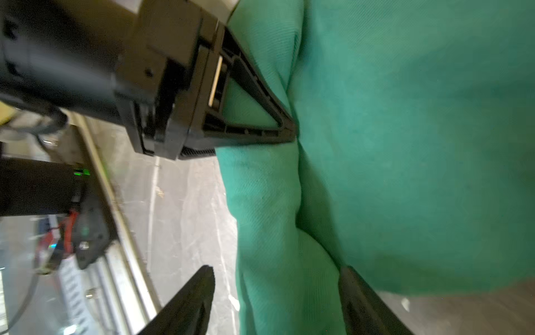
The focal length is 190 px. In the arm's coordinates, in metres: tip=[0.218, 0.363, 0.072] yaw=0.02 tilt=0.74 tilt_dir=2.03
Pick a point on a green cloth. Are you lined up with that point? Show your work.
Green cloth: pixel (342, 54)
Spot straight below the gripper: (274, 271)
Offset right in the image ≈ 0.042 m
Offset up in the image ≈ 0.128 m
Image right, in the arm's axes = (cos(yaw), sin(yaw)) = (cos(0.02), sin(0.02)) = (1.000, 0.020)
Image up, in the arm's axes = (-sin(yaw), cos(yaw)) = (-0.020, 1.000)
Move = offset right × image right + offset up × image up = 0.042 × (1.000, 0.020) + 0.128 × (-0.020, 1.000) = (0.039, 0.129) m
Goal = tip + move = (0.218, 0.363) + (0.039, 0.129) = (0.257, 0.492) m
Length of the move = √(0.039² + 0.129²) = 0.135 m
Lined up (within 0.02 m)? 0.135 ≥ 0.02, so no
